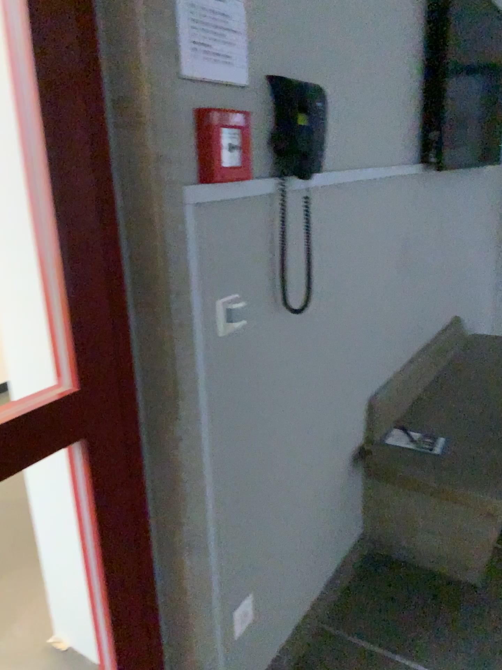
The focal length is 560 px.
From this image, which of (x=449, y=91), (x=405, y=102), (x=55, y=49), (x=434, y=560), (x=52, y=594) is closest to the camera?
(x=55, y=49)

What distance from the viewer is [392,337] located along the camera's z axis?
2.37 m

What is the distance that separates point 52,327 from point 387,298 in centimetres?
159

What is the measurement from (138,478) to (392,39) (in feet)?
5.60

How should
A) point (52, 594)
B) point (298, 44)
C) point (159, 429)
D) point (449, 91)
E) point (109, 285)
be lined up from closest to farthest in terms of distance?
point (109, 285)
point (159, 429)
point (298, 44)
point (52, 594)
point (449, 91)

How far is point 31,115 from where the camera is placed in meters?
0.83

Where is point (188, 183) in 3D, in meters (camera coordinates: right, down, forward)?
(-0.12, -0.27, 1.05)

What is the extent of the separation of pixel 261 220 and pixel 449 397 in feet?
4.67

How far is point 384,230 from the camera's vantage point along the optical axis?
213 cm

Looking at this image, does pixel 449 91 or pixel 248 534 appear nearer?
pixel 248 534

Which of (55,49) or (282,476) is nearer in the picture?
(55,49)

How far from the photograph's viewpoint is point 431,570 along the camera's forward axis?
6.63ft

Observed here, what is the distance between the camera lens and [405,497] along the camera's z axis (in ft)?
6.66

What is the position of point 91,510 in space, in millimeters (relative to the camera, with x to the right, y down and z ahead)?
(-292, 336, 1028)

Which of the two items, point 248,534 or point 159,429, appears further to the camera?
point 248,534

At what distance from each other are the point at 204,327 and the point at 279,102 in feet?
1.73

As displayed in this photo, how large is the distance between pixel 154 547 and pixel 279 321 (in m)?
0.64

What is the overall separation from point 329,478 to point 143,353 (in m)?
1.09

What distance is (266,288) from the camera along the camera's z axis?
1408 mm

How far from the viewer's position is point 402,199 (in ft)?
7.46

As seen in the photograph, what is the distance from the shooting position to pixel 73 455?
102cm

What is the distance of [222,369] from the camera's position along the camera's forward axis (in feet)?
4.12

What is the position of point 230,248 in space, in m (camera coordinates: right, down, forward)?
(-0.04, -0.17, 1.23)
